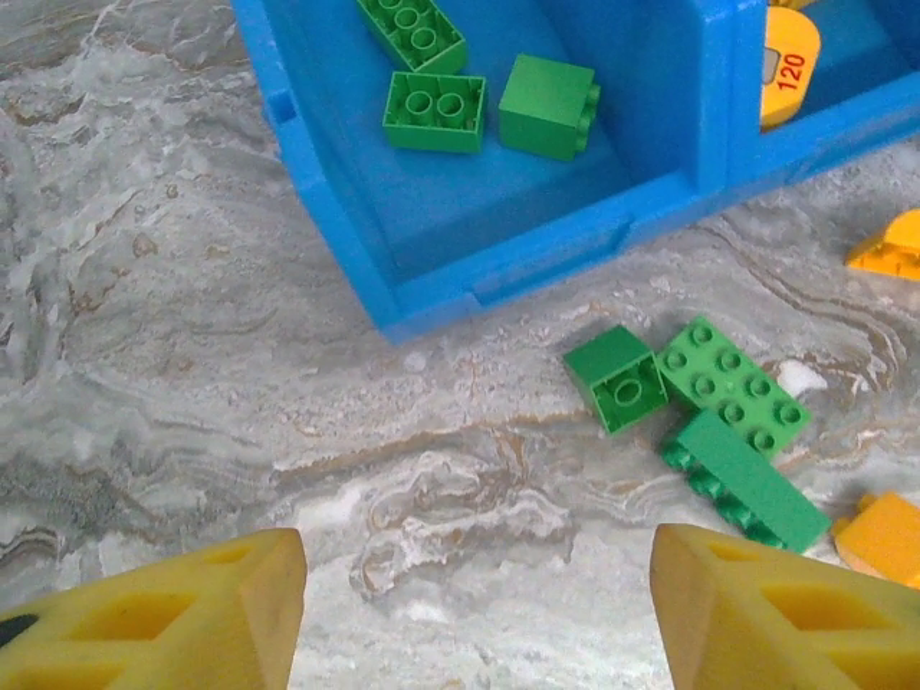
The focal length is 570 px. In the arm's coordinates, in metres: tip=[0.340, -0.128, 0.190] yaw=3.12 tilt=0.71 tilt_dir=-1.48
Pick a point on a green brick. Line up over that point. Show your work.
Green brick: pixel (705, 367)
Going straight down, the gripper lands at: (511, 518)
Error right in the image ≈ 0.087 m
Error up in the image ≈ 0.064 m
Image right, in the arm's axes = (cos(yaw), sin(yaw)) = (cos(3.12), sin(3.12)) = (-1.000, 0.022)
Image up, in the arm's axes = (-sin(yaw), cos(yaw)) = (-0.022, -1.000)
Move = error right × image right + error up × image up = 0.087 × (-1.000, 0.022) + 0.064 × (-0.022, -1.000) = (-0.088, -0.062) m
New position = tip + move = (0.340, -0.128) + (-0.088, -0.062) = (0.252, -0.190) m
Length of the move = √((-0.088)² + (-0.062)²) = 0.108 m
Lined up before moving (within 0.02 m)? 0.108 ≥ 0.02, so no
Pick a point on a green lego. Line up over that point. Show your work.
Green lego: pixel (548, 108)
Going straight down, the gripper lands at: (511, 518)
Error right in the image ≈ 0.023 m
Error up in the image ≈ 0.185 m
Image right, in the arm's axes = (cos(yaw), sin(yaw)) = (cos(3.12), sin(3.12)) = (-1.000, 0.022)
Image up, in the arm's axes = (-sin(yaw), cos(yaw)) = (-0.022, -1.000)
Move = error right × image right + error up × image up = 0.023 × (-1.000, 0.022) + 0.185 × (-0.022, -1.000) = (-0.027, -0.184) m
New position = tip + move = (0.340, -0.128) + (-0.027, -0.184) = (0.313, -0.312) m
Length of the move = √((-0.027)² + (-0.184)²) = 0.186 m
Lined up before moving (within 0.02 m)? 0.186 ≥ 0.02, so no
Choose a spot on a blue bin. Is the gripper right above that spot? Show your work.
Blue bin: pixel (439, 237)
Going straight down, the gripper lands at: (511, 518)
Error right in the image ≈ -0.033 m
Error up in the image ≈ 0.137 m
Image right, in the arm's axes = (cos(yaw), sin(yaw)) = (cos(3.12), sin(3.12)) = (-1.000, 0.022)
Image up, in the arm's axes = (-sin(yaw), cos(yaw)) = (-0.022, -1.000)
Move = error right × image right + error up × image up = -0.033 × (-1.000, 0.022) + 0.137 × (-0.022, -1.000) = (0.030, -0.138) m
New position = tip + move = (0.340, -0.128) + (0.030, -0.138) = (0.370, -0.266) m
Length of the move = √(0.030² + (-0.138)²) = 0.141 m
Lined up (within 0.02 m)? 0.141 ≥ 0.02, so no
